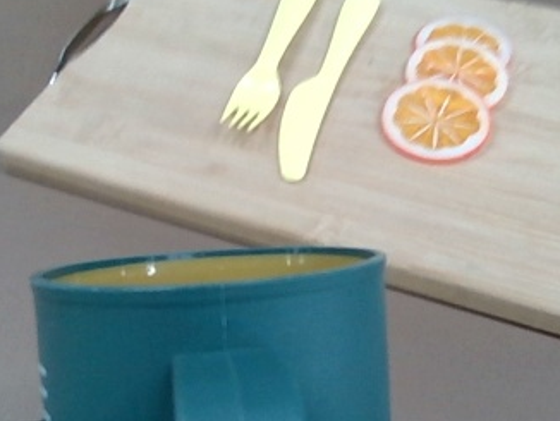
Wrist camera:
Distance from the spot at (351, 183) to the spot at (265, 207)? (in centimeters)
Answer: 4.5
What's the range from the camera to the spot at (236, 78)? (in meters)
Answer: 0.389
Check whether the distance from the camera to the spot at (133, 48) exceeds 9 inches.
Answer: yes
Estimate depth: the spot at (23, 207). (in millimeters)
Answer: 347
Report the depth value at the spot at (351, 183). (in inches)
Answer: 13.2
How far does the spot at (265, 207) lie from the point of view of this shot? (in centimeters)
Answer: 32.6
